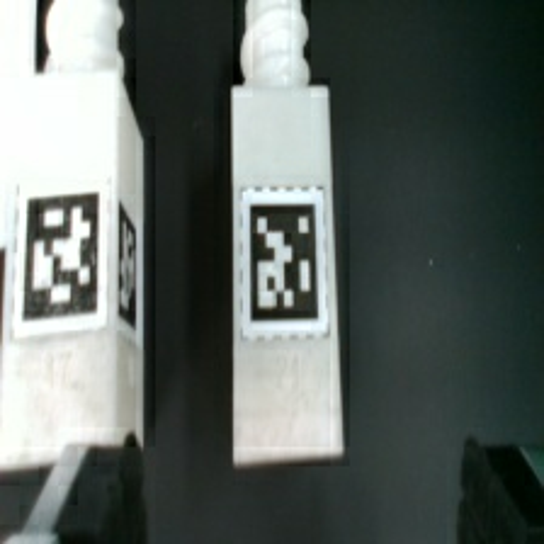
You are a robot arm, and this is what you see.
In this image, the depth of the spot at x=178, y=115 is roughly 5.9 in.
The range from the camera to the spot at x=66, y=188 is 4.4 in.
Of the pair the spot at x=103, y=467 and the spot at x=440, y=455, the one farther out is the spot at x=440, y=455.
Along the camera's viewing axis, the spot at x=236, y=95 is 4.8 in out.
